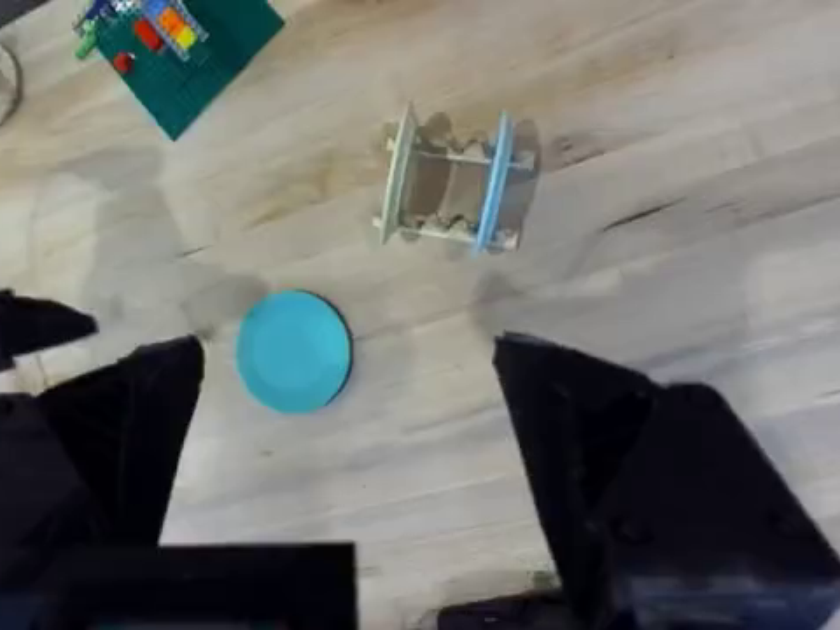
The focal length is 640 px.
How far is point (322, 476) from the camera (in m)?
0.60
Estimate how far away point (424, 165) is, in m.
0.57
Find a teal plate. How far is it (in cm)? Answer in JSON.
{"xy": [293, 342], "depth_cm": 60.2}
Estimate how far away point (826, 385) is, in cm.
47.9
